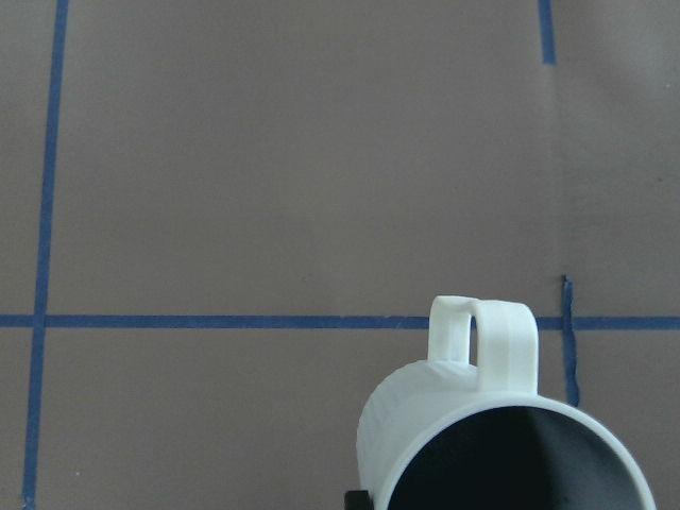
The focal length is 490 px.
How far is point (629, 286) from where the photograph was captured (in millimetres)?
361

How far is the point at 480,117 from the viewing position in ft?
1.246

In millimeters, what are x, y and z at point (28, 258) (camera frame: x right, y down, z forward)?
(-242, 1, 382)

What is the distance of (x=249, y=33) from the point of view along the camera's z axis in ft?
1.299

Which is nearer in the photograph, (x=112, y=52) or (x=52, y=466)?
(x=52, y=466)

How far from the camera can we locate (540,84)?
381 mm

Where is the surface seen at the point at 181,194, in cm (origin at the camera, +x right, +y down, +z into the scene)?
(-12.3, -4.9, 38.3)

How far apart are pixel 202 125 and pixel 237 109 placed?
30 millimetres

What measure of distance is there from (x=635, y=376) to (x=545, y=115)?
8.01 inches

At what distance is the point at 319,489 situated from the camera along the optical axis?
1.159 ft

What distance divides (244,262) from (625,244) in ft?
0.929

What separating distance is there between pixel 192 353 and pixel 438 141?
0.245m

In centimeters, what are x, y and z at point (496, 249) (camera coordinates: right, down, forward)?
(11.6, -0.7, 36.8)

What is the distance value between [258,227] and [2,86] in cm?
24.4

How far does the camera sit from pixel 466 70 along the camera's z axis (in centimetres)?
38.4

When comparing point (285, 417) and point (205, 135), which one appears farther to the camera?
point (205, 135)

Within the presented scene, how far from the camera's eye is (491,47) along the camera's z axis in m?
0.386

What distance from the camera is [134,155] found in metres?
0.388

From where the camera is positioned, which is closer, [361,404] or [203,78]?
[361,404]

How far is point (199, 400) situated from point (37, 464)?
0.129 meters

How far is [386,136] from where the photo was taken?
381mm
